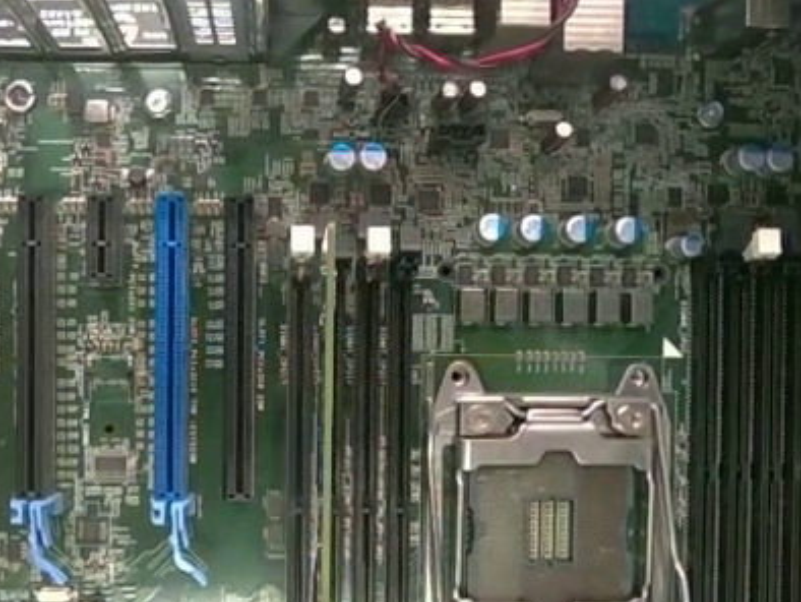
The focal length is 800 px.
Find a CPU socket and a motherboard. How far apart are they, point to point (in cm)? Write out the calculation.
CPU socket: pixel (553, 566), depth ~ 24.6 cm
Motherboard: pixel (200, 365), depth ~ 24.5 cm
Offset across the image ~ 12.5 cm
Depth offset = 24.6 - 24.5 = 0.1 cm
Distance = sqrt(offset across the image**2 + depth offset**2) = sqrt(12.5**2 + 0.1**2) = 12.5 cm
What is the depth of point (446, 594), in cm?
24.6
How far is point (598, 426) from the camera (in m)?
0.244
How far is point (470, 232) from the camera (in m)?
0.246
